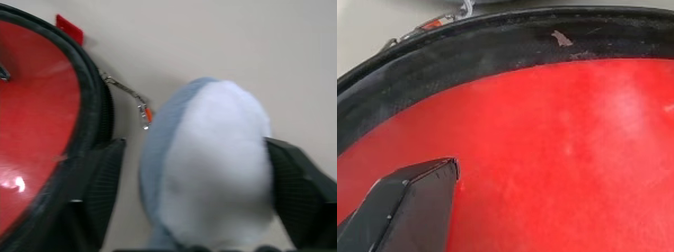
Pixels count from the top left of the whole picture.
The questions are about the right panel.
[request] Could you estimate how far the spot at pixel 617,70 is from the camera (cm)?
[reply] Relative to the camera, the spot at pixel 617,70 sits at a depth of 12.8cm.
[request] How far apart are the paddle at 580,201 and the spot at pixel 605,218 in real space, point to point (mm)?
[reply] As the crow flies, the paddle at 580,201 to the spot at pixel 605,218 is 7mm.
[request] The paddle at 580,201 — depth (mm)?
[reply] The depth of the paddle at 580,201 is 104mm.
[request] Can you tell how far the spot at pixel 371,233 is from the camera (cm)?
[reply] The distance between the lens and the spot at pixel 371,233 is 6.8cm.
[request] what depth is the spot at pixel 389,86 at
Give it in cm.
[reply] The distance between the lens and the spot at pixel 389,86 is 13.4cm.
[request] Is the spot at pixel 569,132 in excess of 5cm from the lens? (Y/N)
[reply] Y
